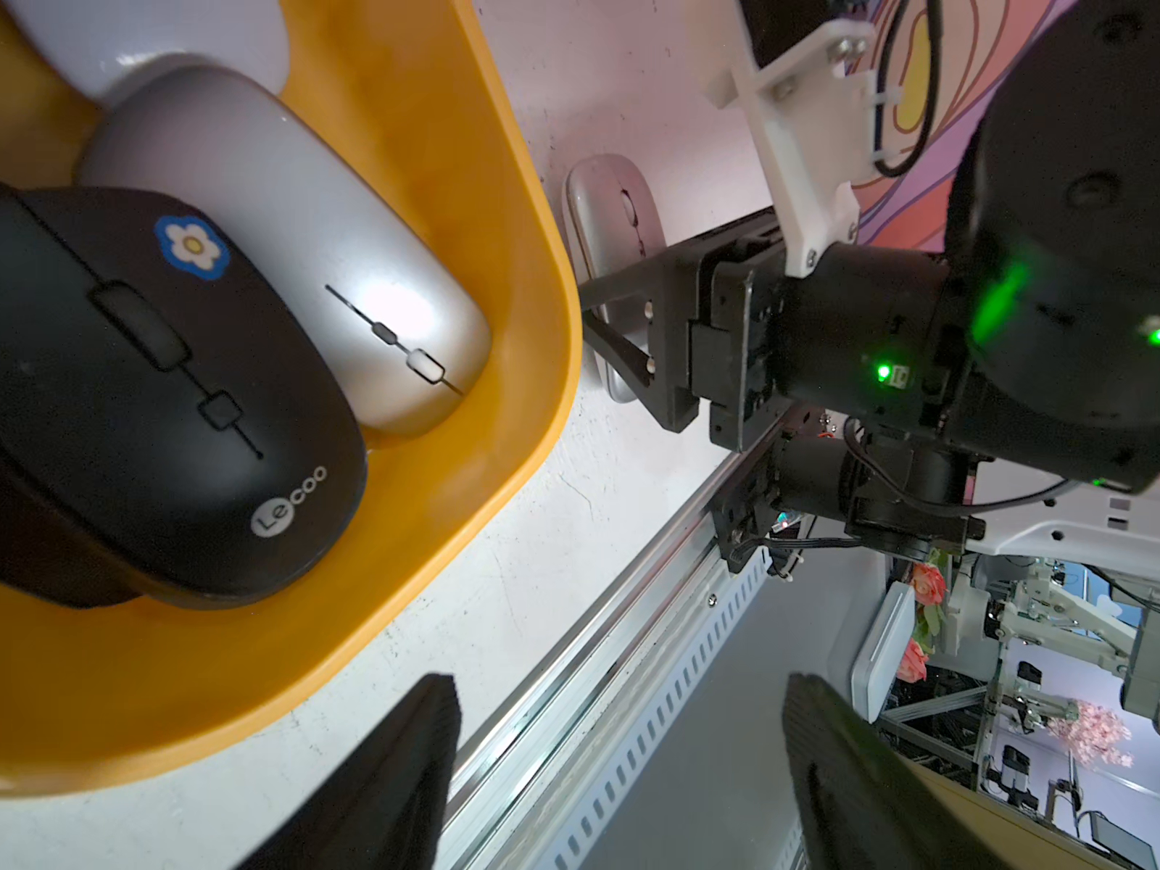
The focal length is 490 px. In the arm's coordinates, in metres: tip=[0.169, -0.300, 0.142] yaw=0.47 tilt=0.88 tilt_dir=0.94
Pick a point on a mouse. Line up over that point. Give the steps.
Mouse: pixel (202, 137)
Going straight down, the gripper lands at: (363, 543)
Gap right in the picture ~ -0.043 m
Gap up in the picture ~ 0.113 m
Picture right, in the arm's axes = (cos(yaw), sin(yaw)) = (cos(0.47), sin(0.47)) = (0.892, 0.453)
Picture up, in the arm's axes = (-sin(yaw), cos(yaw)) = (-0.453, 0.892)
Move = gap right * picture right + gap up * picture up = -0.043 * (0.892, 0.453) + 0.113 * (-0.453, 0.892) = (-0.090, 0.081) m
New position = tip + move = (0.169, -0.300) + (-0.090, 0.081) = (0.079, -0.219) m
Distance to move = sqrt((-0.090)**2 + 0.081**2) = 0.121 m
Lined up to begin with (within 0.02 m)? 0.121 >= 0.02, so no
